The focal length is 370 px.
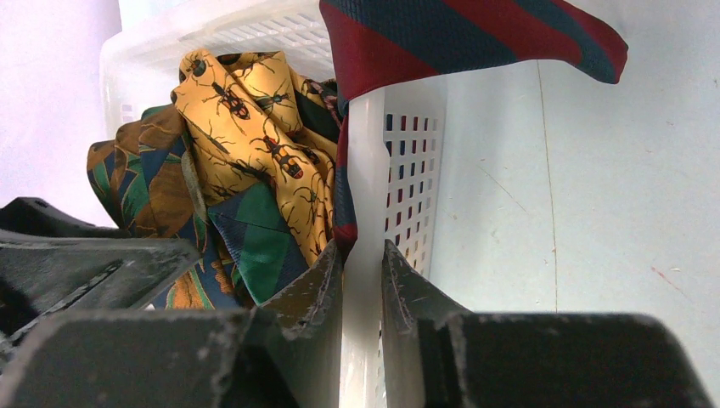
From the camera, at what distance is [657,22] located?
14.0 centimetres

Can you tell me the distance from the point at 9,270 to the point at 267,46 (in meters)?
0.164

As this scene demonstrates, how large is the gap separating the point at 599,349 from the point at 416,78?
0.094 meters

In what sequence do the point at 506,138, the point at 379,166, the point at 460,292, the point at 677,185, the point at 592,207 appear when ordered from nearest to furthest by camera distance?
1. the point at 379,166
2. the point at 677,185
3. the point at 592,207
4. the point at 506,138
5. the point at 460,292

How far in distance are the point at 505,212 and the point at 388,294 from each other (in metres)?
0.120

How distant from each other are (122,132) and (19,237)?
0.284 ft

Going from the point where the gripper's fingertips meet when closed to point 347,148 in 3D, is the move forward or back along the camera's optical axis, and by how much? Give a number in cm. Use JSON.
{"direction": "back", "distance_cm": 2.7}

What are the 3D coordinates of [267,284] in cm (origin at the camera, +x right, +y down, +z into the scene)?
(-4.9, 4.1, 18.6)

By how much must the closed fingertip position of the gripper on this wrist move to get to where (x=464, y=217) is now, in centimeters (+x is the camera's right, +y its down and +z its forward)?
(5.9, -1.1, 6.0)

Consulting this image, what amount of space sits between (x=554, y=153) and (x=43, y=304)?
0.250 m

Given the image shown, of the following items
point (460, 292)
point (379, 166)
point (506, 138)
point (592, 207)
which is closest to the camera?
point (379, 166)

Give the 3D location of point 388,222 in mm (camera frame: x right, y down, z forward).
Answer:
(10, 7, 148)

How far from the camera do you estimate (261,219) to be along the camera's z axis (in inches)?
7.52

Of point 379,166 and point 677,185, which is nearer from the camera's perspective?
point 379,166

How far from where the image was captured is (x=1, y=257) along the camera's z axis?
0.533 ft

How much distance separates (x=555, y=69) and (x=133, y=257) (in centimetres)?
22.3

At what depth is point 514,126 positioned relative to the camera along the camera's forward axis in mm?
183

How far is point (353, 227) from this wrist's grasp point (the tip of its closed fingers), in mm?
28

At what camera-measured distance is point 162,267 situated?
188 millimetres

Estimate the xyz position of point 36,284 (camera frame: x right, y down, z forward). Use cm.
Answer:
(-15.2, 3.7, 16.8)

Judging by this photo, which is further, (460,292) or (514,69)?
(460,292)

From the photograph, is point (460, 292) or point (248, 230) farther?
point (460, 292)

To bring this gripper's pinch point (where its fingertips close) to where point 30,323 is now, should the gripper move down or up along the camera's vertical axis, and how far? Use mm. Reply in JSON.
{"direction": "down", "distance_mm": 37}

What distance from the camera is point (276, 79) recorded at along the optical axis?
19.6 centimetres

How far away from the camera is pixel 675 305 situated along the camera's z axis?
14.7cm

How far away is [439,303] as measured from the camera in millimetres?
83

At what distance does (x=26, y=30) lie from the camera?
1.866 ft
